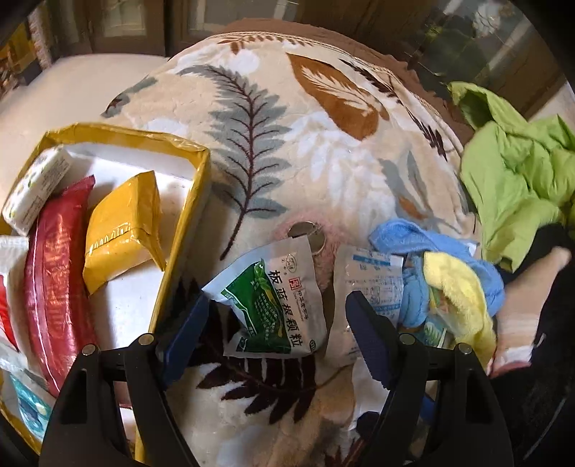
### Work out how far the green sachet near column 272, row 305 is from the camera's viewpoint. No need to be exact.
125 millimetres.

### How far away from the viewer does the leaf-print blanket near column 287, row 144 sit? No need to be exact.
178 millimetres.

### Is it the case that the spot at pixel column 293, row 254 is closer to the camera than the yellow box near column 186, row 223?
No.

